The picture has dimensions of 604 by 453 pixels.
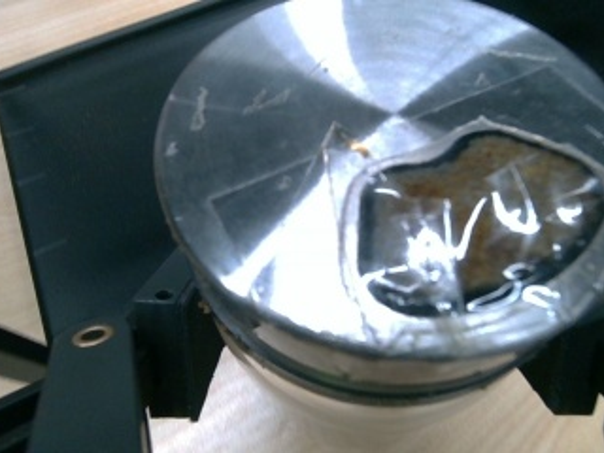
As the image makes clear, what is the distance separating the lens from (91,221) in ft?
0.609

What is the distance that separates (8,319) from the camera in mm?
177

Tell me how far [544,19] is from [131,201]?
0.261 meters

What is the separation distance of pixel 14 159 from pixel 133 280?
0.348 feet

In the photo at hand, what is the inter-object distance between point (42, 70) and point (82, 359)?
249mm

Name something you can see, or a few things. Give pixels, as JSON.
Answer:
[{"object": "metal-lidded jar", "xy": [399, 189]}]

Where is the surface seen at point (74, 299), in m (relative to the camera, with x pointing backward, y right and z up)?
(-0.165, -0.091, -0.029)

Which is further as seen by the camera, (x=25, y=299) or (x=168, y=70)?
(x=168, y=70)

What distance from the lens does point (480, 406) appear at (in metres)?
0.142

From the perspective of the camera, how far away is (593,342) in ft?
0.228

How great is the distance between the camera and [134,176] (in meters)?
0.199

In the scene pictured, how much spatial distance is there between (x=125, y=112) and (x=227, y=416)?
0.167 m

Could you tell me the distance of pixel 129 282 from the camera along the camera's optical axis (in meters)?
0.167

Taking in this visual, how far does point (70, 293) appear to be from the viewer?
166mm

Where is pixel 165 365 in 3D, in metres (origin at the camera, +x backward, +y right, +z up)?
(-0.075, -0.025, -0.025)

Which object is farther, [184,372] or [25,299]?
[25,299]

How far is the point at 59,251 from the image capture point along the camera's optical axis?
17.8cm

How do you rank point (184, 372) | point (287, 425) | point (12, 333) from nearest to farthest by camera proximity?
point (184, 372) < point (12, 333) < point (287, 425)
